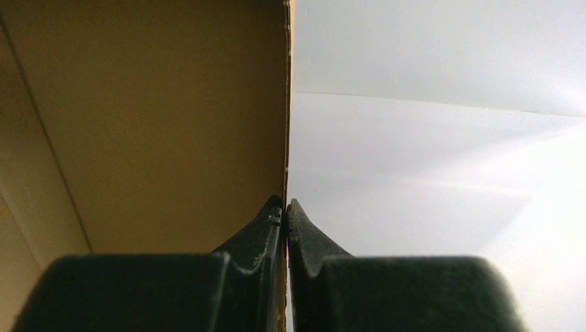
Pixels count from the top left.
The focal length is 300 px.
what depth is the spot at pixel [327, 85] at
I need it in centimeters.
83.7 cm
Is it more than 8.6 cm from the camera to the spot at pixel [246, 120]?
Yep
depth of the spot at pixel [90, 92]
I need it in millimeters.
120 mm
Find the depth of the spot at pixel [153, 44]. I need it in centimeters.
11.5 cm
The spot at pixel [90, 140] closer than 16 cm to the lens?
Yep
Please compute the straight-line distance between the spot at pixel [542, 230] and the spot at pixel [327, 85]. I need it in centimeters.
68.6 cm
